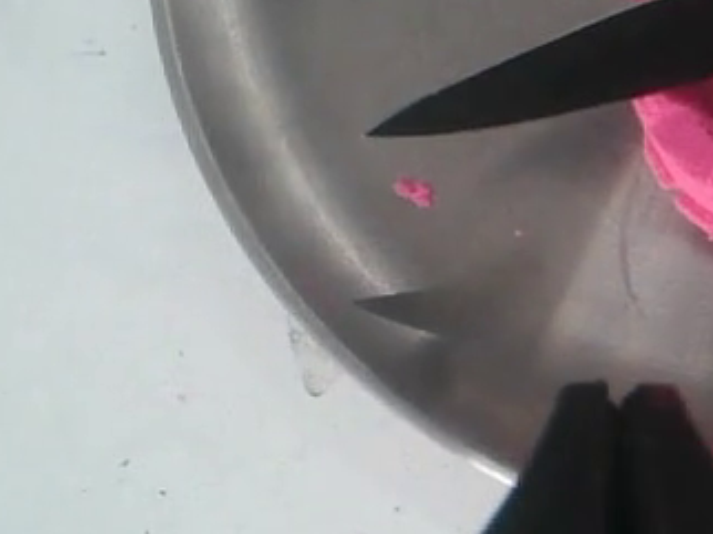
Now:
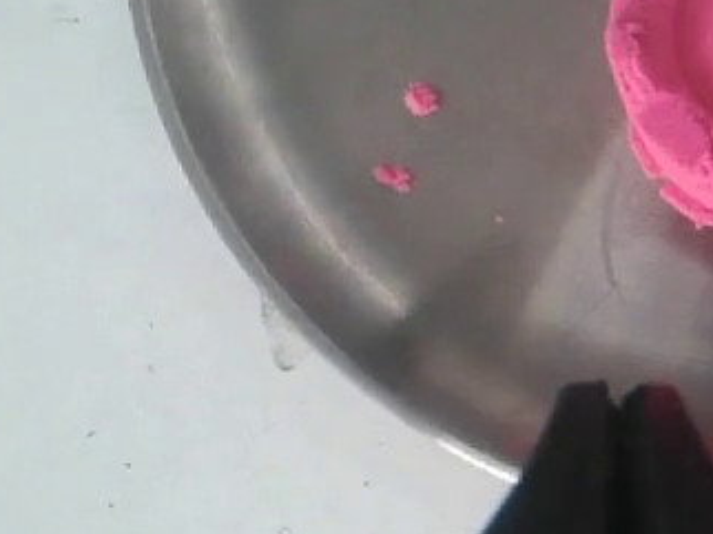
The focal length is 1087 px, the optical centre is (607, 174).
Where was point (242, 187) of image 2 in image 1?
[265, 205]
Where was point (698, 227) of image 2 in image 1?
[712, 238]
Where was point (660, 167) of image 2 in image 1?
[674, 178]
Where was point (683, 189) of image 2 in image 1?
[696, 201]
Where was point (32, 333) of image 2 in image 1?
[61, 352]
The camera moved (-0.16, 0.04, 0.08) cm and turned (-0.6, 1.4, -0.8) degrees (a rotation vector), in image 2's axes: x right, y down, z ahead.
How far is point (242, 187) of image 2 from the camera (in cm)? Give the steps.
Match in image 1: (265, 205)
Lens distortion: small
Corrected for the turn = (265, 205) rotated by (0.6, -1.4, 0.8) degrees = (235, 189)
Shift in x = 235 - 242 = -7 px, too small to triangulate
Depth: about 21.9 cm
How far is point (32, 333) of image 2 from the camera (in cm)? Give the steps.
Match in image 1: (61, 352)
Lens distortion: too large to triangulate
Depth: about 23.6 cm
